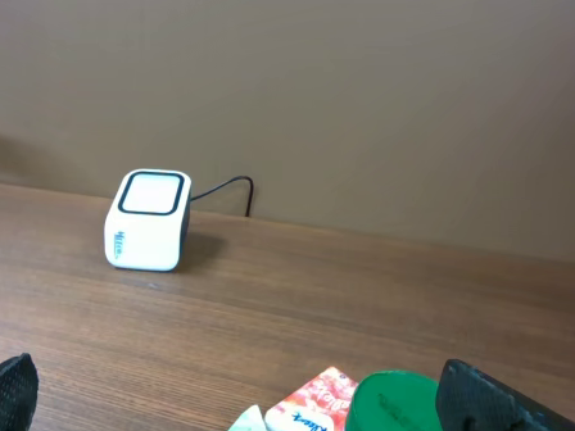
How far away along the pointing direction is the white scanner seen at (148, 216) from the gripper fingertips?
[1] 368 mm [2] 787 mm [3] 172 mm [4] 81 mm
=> 1
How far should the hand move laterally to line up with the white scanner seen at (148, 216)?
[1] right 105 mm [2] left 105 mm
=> 2
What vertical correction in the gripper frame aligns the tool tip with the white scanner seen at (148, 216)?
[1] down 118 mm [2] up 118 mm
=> 1
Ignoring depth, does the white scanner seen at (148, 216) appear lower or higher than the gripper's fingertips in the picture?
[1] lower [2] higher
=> 2
